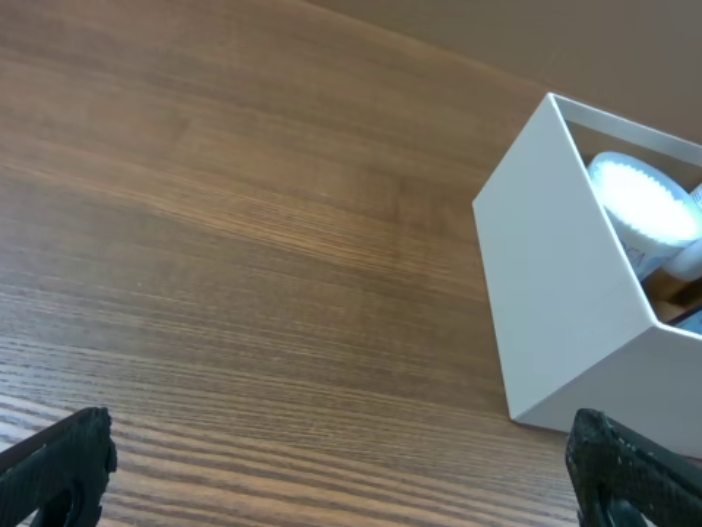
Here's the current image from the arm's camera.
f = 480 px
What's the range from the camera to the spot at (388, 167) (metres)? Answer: 0.383 metres.
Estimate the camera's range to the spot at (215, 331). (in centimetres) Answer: 24.3 centimetres.
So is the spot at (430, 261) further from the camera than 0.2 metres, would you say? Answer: Yes.
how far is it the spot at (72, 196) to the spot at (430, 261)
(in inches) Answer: 8.9 inches.
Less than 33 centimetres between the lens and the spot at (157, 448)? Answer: Yes.
